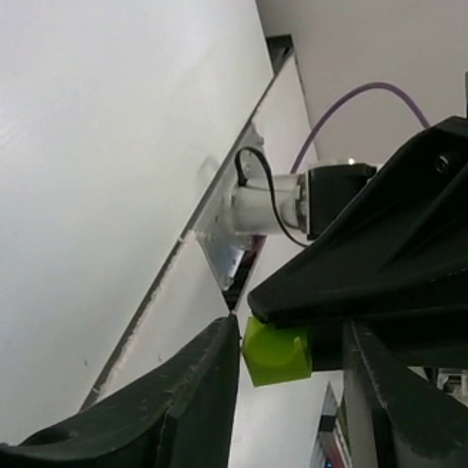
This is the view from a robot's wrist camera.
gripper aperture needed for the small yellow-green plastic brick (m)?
0.017 m.
